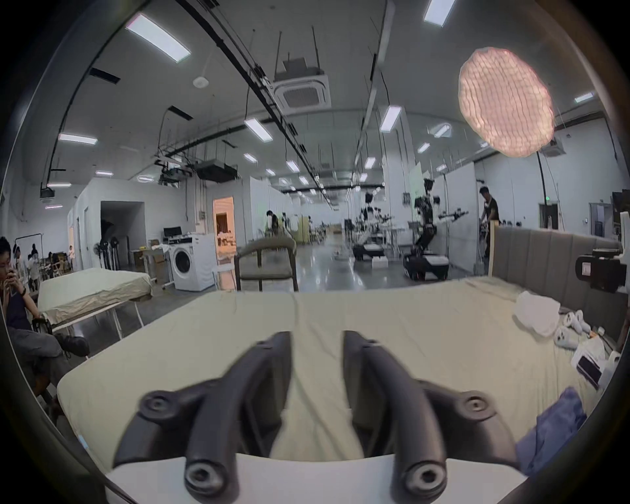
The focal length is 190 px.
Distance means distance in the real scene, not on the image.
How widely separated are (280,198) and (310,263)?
465.7 cm

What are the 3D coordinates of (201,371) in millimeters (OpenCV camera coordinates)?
(-328, 346, 399)

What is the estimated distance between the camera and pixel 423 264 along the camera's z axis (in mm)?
2392

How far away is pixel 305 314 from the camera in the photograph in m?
0.786

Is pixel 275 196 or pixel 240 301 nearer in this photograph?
pixel 240 301

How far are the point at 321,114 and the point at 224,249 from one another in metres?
6.544

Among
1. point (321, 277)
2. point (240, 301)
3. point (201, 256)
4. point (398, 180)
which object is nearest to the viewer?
point (240, 301)

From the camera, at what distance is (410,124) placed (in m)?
5.418

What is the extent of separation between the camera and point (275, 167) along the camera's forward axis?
8.223 m

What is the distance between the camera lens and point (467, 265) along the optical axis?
2441 millimetres

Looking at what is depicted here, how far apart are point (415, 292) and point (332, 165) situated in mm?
8370

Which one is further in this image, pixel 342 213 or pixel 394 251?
pixel 342 213

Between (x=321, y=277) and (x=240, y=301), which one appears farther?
(x=321, y=277)

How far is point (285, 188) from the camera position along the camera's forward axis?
8267 mm

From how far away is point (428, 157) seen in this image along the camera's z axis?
21.763 ft

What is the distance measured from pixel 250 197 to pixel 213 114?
11.694 feet

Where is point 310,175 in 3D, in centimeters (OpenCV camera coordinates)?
(-19.3, -341.5, 784.3)

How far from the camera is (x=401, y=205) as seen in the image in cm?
562.1

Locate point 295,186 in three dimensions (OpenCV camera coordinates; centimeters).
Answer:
(-93.3, -307.5, 827.0)

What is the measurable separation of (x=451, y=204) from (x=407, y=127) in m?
4.228

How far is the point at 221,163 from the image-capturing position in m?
5.833

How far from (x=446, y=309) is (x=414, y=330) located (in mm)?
246

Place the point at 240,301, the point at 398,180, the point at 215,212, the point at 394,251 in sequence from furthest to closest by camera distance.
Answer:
the point at 215,212
the point at 398,180
the point at 394,251
the point at 240,301
